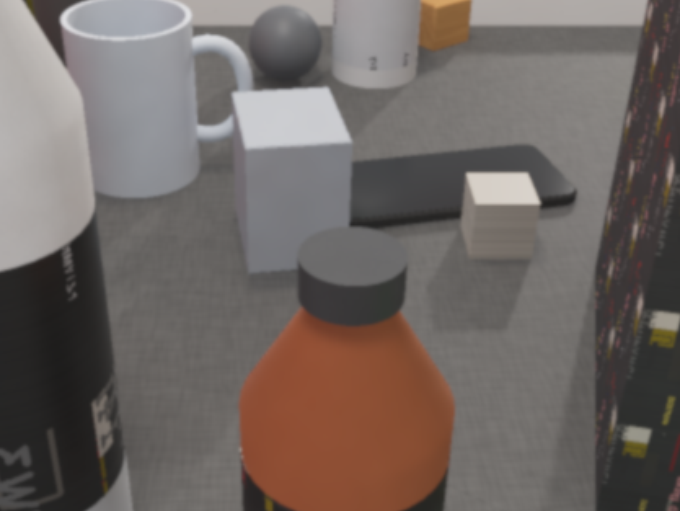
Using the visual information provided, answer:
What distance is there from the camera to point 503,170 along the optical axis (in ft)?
2.201

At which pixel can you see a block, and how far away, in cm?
(444,20), 85.7 cm

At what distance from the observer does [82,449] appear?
1.168 feet

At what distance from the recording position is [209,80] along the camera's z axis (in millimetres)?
803

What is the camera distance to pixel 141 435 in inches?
18.21

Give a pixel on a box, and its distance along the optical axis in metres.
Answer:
[287,172], 0.545 metres

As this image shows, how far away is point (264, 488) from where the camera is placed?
29.6 cm

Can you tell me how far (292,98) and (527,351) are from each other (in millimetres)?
195

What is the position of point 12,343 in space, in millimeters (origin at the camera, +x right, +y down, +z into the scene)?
(-102, 27, 317)

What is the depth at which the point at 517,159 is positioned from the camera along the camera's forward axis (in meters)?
0.685

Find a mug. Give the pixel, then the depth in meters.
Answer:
(142, 90), 0.609 meters

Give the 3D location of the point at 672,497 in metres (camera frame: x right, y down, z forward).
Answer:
(0.135, 0.098, 0.417)

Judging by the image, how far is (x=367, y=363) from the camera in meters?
0.279

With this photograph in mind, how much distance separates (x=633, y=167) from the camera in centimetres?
46.8

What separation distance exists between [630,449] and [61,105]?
0.836 feet
